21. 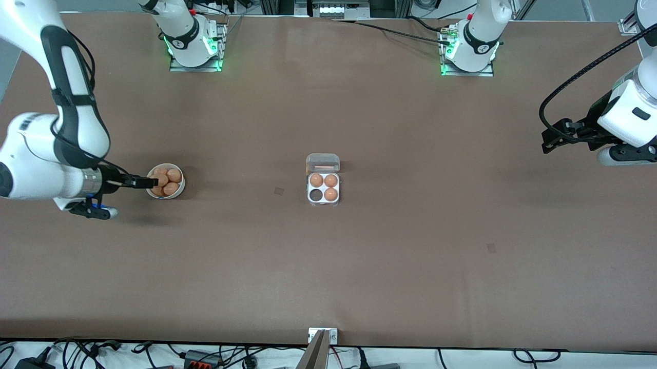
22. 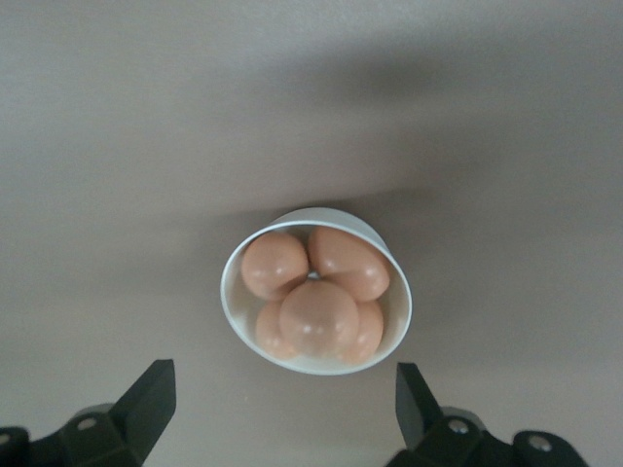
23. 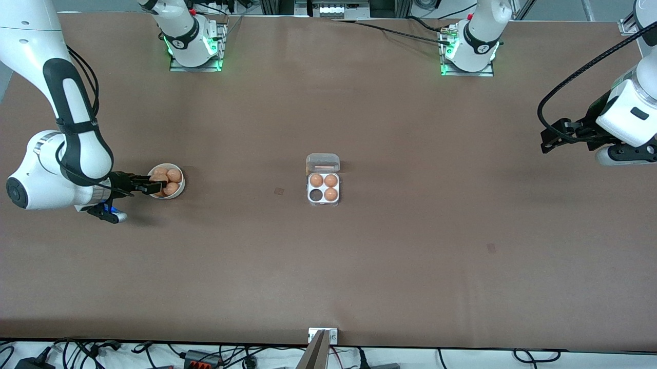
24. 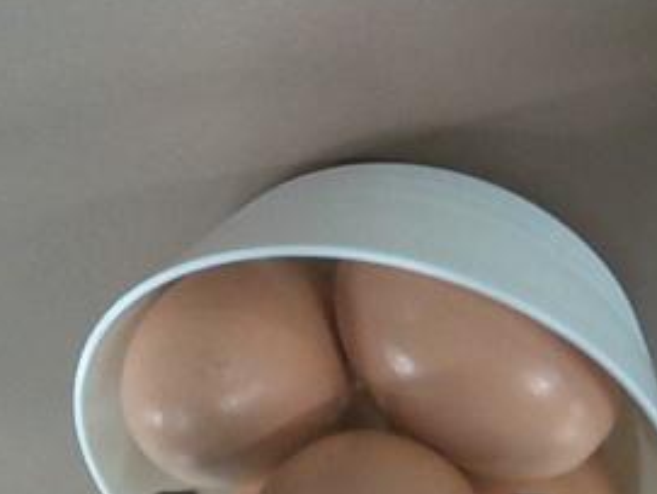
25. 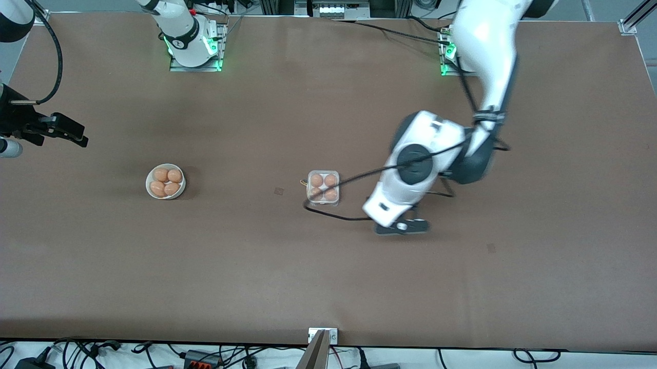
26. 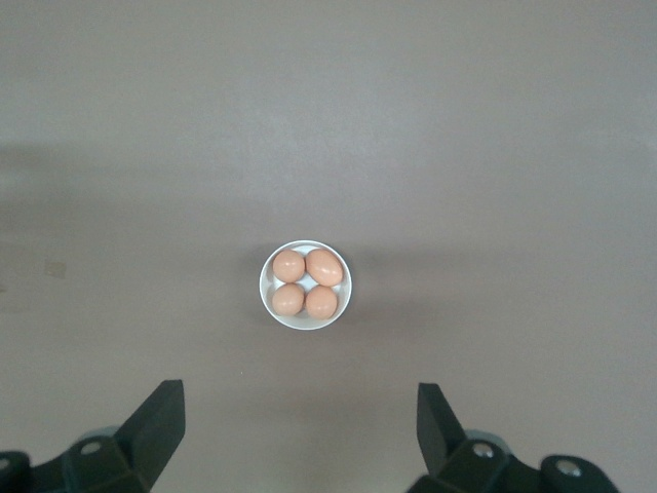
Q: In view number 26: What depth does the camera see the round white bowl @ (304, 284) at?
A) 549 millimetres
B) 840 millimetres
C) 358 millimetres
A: A) 549 millimetres
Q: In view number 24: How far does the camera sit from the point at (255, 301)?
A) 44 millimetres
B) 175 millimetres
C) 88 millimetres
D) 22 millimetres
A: B) 175 millimetres
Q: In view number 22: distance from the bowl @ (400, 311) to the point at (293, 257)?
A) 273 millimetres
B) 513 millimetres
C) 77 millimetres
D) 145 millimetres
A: C) 77 millimetres
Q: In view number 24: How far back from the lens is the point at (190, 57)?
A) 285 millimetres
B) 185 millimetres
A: B) 185 millimetres
